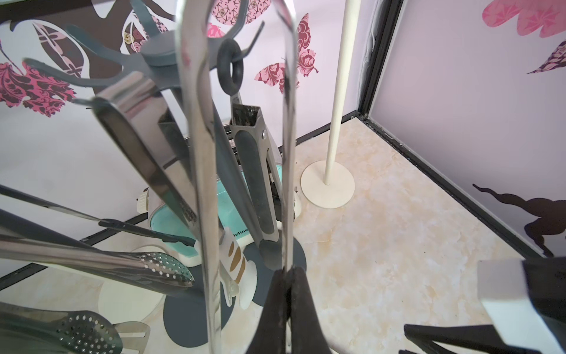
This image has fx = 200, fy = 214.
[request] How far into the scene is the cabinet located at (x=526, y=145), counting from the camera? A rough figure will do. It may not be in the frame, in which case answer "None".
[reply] None
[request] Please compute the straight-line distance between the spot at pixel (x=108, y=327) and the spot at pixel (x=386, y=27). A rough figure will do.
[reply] ~72 centimeters.
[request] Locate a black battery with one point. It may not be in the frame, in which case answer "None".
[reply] None
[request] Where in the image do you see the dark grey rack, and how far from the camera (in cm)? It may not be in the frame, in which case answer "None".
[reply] (x=158, y=52), 9 centimeters
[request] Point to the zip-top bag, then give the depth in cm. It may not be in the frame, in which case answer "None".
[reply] None
